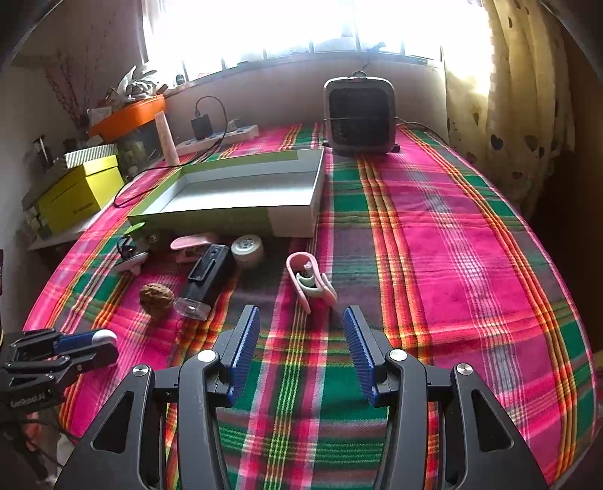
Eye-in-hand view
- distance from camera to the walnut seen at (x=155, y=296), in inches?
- About 6.0 inches
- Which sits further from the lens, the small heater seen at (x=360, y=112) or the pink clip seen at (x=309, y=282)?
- The small heater
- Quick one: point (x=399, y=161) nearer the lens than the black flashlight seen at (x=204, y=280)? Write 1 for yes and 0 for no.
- 0
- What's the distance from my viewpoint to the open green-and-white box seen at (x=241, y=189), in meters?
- About 0.305 meters
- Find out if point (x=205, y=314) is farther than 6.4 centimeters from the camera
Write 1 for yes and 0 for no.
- 1
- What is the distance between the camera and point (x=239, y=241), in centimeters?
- About 19.6 centimeters
